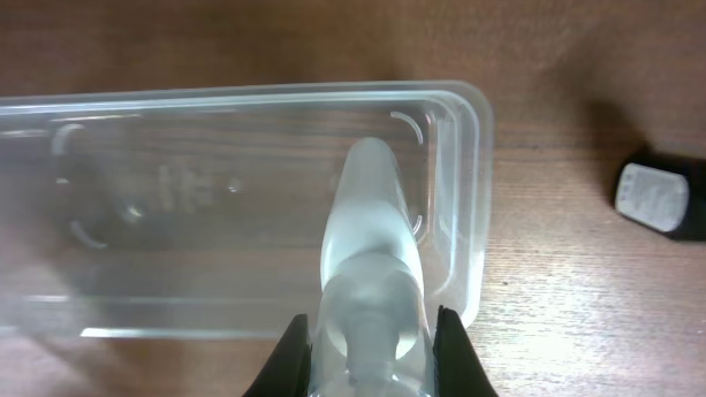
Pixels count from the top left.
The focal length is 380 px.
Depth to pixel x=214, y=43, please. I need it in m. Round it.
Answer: Approx. 0.26 m
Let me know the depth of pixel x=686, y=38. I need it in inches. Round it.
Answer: Approx. 10 in
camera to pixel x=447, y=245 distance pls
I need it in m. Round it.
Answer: Approx. 0.29 m
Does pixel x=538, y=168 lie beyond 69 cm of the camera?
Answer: No
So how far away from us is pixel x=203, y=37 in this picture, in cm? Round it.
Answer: Approx. 26 cm
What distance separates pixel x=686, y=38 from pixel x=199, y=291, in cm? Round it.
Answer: Approx. 40 cm
